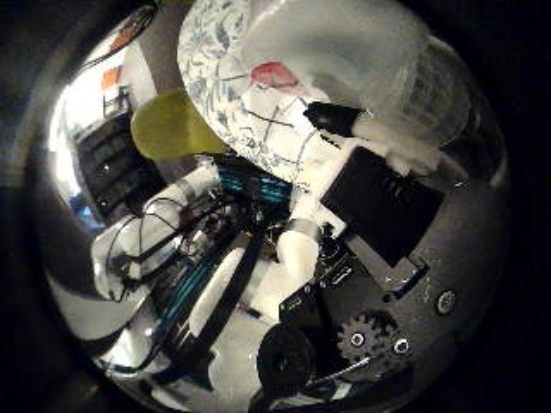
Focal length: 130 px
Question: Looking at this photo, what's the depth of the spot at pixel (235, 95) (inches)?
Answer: Depth: 9.4 in.

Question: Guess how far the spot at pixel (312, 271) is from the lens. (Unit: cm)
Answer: It's roughly 23.5 cm from the lens.

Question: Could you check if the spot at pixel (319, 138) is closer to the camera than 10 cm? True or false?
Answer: False

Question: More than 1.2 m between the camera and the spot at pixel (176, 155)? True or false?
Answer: False

